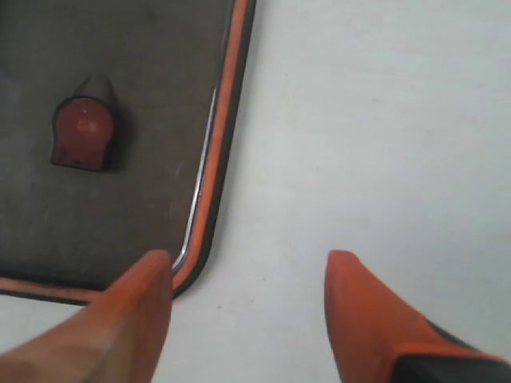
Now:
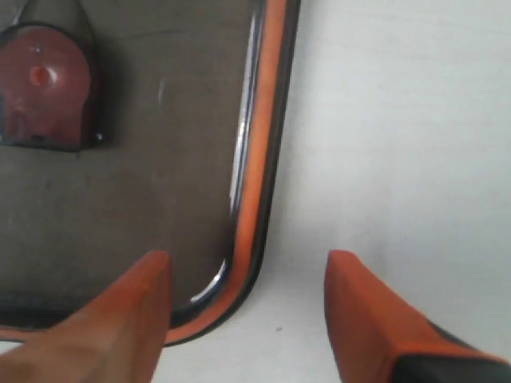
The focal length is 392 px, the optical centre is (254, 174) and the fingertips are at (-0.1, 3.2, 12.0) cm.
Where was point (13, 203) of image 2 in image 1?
[51, 203]
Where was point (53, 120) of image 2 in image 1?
[87, 152]
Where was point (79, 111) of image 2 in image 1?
[103, 147]
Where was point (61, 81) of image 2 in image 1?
[95, 130]
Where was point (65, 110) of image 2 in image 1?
[95, 146]
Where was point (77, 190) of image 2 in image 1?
[94, 196]
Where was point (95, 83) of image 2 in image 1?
[114, 132]
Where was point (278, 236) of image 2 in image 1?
[223, 237]
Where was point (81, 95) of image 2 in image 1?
[106, 138]
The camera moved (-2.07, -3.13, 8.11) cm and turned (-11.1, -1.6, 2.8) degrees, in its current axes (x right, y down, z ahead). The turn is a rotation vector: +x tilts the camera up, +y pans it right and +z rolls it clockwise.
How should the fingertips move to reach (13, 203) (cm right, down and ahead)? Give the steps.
Match in image 1: (51, 203)
Lens distortion: small
With the camera's turn undone = (51, 203) rotated by (11.1, 1.6, -2.8) degrees = (64, 136)
Disparity in y = 136 − 203 = -67 px
Pixels from centre = 136 − 174 = -38 px
Depth = (focal length × move down − pixels from centre × move ahead) / disparity = (392 × (-3.13) − (-38) × 8.11) / (-67) = (-1226.96 − (-308.18)) / (-67) = -918.78 / (-67) = 13.7 cm
Right of the camera = (x − centre x) × depth / focal length = (13 − 254) × 13.7 / 392 = -8.4 cm
Down from the camera = (y − centre y) × depth / focal length = (203 − 174) × 13.7 / 392 = 1.0 cm
From the fingertips = (right, down, depth) − fingertips = (-8.4, 1.0, 13.7) − (-0.1, 3.2, 12.0) = (-8.3, -2.2, 1.7) cm
Between the fingers? no
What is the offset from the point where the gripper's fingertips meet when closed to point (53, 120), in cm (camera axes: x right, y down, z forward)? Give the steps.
Match in image 1: (87, 152)
Lens distortion: small
With the camera's turn undone = (87, 152) rotated by (11.1, 1.6, -2.8) degrees = (93, 83)
Disparity in x = 93 − 53 = 40 px
Pixels from centre = 93 − 254 = -161 px
Depth = (focal length × move right − pixels from centre × move ahead) / disparity = (392 × (-2.07) − (-161) × 8.11) / 40 = (-811.44 − (-1305.71)) / 40 = 494.27 / 40 = 12.4 cm
Right of the camera = (x − centre x) × depth / focal length = (53 − 254) × 12.4 / 392 = -6.4 cm
Down from the camera = (y − centre y) × depth / focal length = (120 − 174) × 12.4 / 392 = -1.7 cm
From the fingertips = (right, down, depth) − fingertips = (-6.4, -1.7, 12.4) − (-0.1, 3.2, 12.0) = (-6.3, -4.9, 0.4) cm
Between the fingers? no
